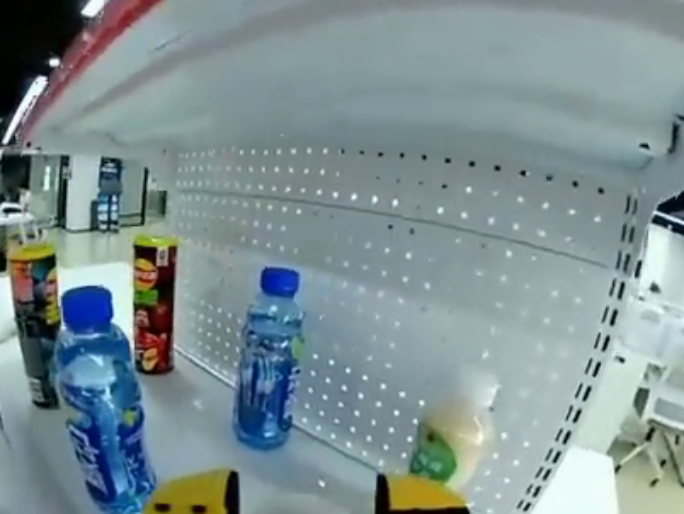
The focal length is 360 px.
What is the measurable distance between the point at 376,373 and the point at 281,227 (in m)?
0.216

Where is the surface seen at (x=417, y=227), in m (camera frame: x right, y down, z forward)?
(0.076, -0.031, 0.354)

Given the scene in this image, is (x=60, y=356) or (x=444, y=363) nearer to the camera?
(x=60, y=356)

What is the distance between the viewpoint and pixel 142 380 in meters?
0.451

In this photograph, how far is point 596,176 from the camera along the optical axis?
24.7 cm

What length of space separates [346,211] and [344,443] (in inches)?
11.20

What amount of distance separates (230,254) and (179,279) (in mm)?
158

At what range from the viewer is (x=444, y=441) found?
0.235m

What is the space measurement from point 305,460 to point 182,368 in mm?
269

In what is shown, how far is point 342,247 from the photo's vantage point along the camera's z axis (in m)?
0.404

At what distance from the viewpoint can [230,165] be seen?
0.503 meters

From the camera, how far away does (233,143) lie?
465 millimetres

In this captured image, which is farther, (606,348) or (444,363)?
(444,363)

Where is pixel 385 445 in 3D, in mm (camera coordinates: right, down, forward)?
(55, 219, 379)

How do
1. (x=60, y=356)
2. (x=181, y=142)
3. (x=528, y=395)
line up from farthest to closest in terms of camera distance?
(x=181, y=142)
(x=528, y=395)
(x=60, y=356)

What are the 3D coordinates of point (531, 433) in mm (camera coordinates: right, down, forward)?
(190, 164, 285)

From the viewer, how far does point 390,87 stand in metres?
0.193

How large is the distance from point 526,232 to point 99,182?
760.8 centimetres

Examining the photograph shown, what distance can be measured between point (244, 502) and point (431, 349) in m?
0.245

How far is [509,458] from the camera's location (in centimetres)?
29.5

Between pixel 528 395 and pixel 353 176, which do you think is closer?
pixel 528 395

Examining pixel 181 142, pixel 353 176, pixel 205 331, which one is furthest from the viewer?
pixel 205 331

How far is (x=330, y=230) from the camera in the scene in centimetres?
41.2
